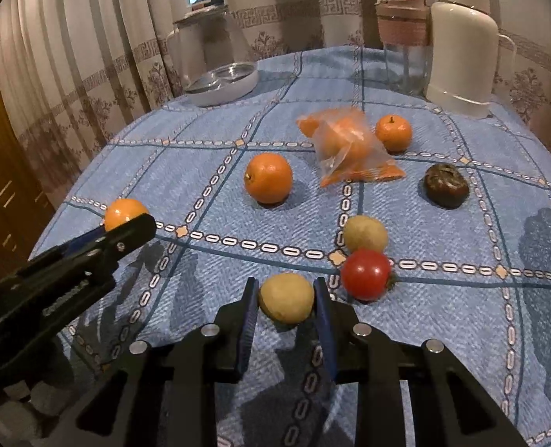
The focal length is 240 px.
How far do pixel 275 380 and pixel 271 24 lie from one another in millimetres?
660

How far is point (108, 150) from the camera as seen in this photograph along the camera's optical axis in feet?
1.082

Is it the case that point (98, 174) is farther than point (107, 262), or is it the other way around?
point (98, 174)

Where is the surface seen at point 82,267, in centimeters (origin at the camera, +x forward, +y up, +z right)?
(7.7, -1.8, -8.2)

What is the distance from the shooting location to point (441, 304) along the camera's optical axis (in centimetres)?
11.5

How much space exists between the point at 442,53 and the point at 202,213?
0.397m

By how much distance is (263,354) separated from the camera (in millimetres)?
121

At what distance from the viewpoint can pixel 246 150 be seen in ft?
0.853

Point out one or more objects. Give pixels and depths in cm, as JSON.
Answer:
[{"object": "tan fruit", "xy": [285, 298], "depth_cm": 10.6}]

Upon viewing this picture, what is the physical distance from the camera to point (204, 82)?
412 millimetres

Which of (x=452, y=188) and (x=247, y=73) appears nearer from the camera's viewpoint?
(x=452, y=188)

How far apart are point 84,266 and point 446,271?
201mm

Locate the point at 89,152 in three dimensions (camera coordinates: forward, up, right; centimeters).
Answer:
(88.6, 34.9, -91.9)

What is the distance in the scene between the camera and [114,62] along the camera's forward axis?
0.499 m

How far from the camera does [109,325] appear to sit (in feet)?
0.461

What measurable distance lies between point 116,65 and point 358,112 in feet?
2.515

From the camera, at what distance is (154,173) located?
266 millimetres

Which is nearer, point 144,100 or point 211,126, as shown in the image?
point 211,126
